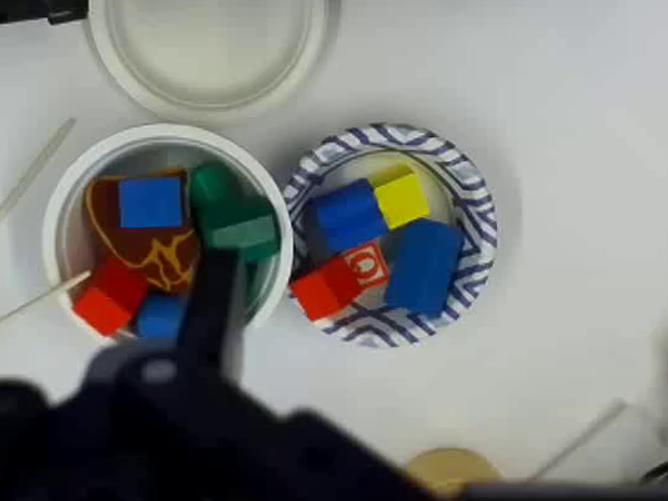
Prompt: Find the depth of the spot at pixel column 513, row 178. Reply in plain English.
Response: 635 mm from the camera.

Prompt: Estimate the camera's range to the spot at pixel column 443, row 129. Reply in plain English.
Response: Maybe 624 mm.

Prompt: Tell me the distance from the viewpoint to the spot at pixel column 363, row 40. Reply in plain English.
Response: The camera is 609 mm from the spot at pixel column 363, row 40.

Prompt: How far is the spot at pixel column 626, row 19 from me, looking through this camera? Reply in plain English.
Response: Its depth is about 616 mm.

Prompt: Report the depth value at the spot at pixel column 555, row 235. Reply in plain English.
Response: Roughly 647 mm.

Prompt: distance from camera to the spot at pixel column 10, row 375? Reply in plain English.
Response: Approximately 649 mm.

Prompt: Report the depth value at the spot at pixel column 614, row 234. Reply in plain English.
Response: I'd say 650 mm.

